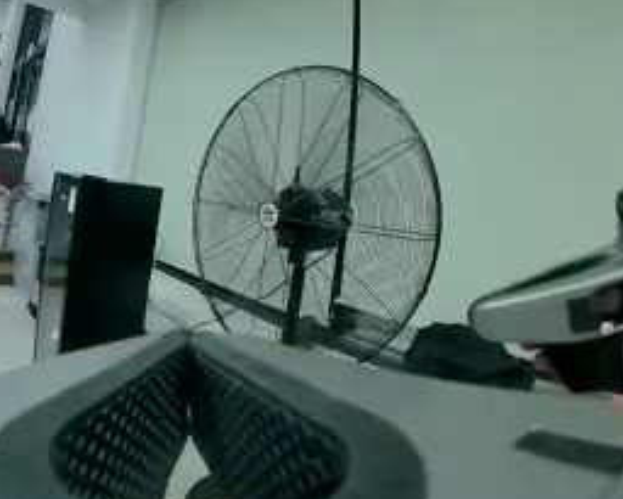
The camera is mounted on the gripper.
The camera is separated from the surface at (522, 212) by 1400 millimeters.
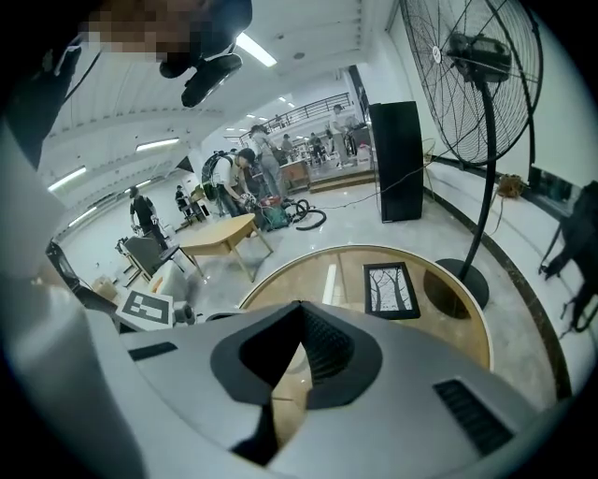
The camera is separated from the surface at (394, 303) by 257 millimeters.
